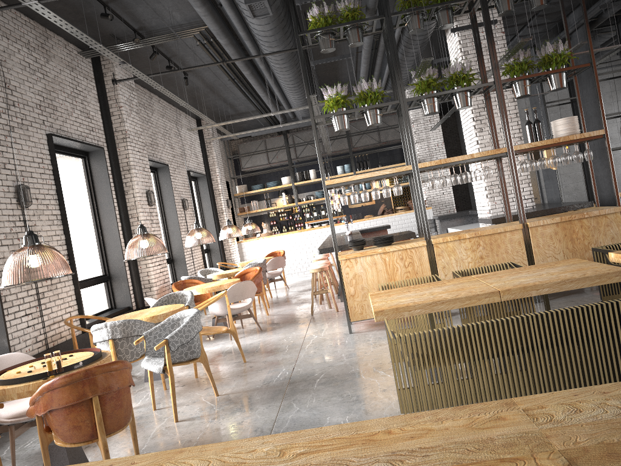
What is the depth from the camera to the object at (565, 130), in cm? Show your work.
Opposite edges: (552, 131), (580, 130)
True size across the view ~ 36.8 cm
Size in the image = sqrt((580 - 552)**2 + (131 - 130)**2) = 28 px
Focal length ~ 540 px
Depth = focal length * true size / size in the image = 540 * 36.8 / 28 = 709.7 cm
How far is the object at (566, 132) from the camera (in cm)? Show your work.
Opposite edges: (552, 132), (580, 132)
True size across the view ~ 36.7 cm
Size in the image = 580 - 552 = 28 px
Depth = focal length * true size / size in the image = 540 * 36.7 / 28 = 707.8 cm
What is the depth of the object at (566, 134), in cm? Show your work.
Opposite edges: (553, 135), (579, 131)
True size across the view ~ 35.6 cm
Size in the image = sqrt((579 - 553)**2 + (135 - 131)**2) = 26 px
Depth = focal length * true size / size in the image = 540 * 35.6 / 26 = 739.4 cm
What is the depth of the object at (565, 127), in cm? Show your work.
Opposite edges: (550, 125), (579, 126)
True size across the view ~ 37.8 cm
Size in the image = sqrt((579 - 550)**2 + (126 - 125)**2) = 29 px
Depth = focal length * true size / size in the image = 540 * 37.8 / 29 = 703.9 cm
